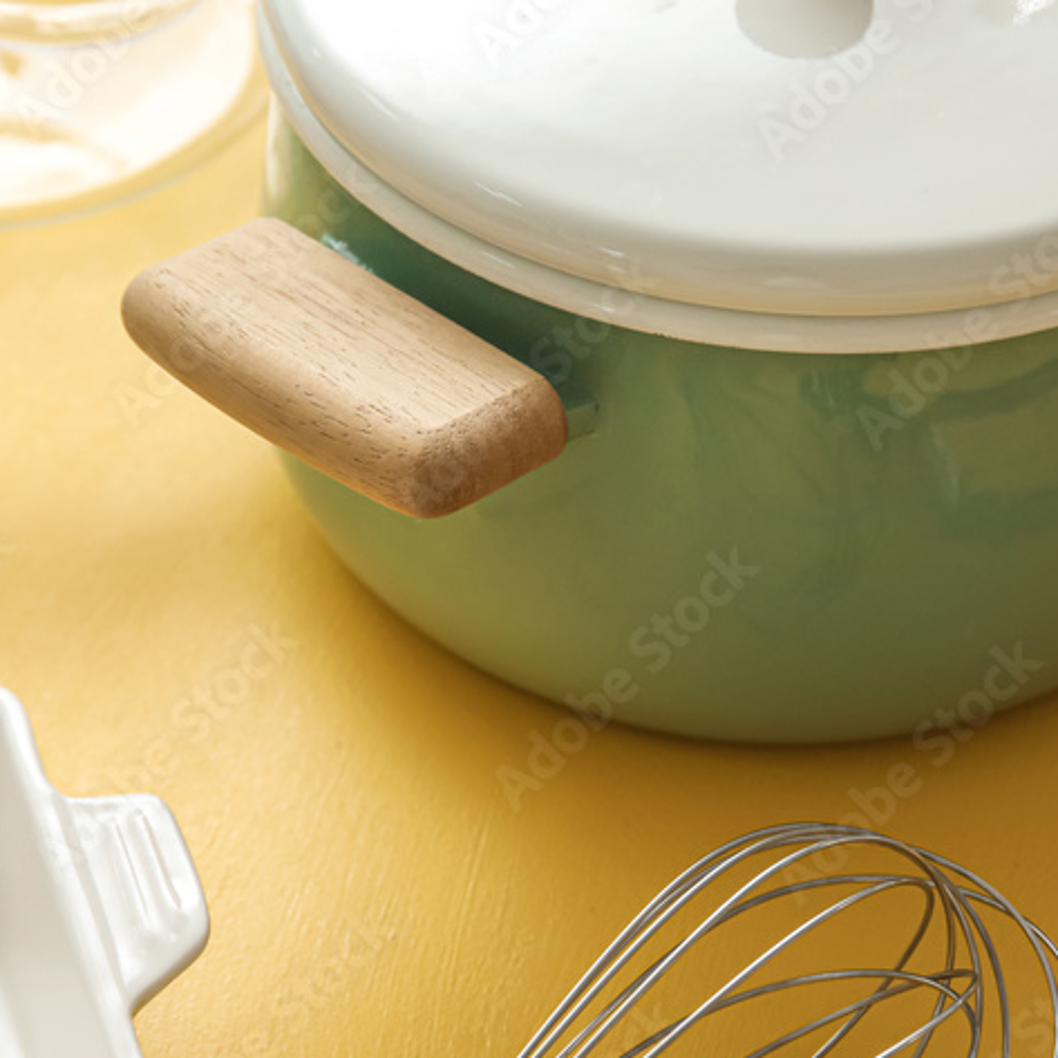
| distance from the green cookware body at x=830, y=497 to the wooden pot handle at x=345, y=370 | 98 mm |
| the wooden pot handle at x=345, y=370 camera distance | 606 mm |
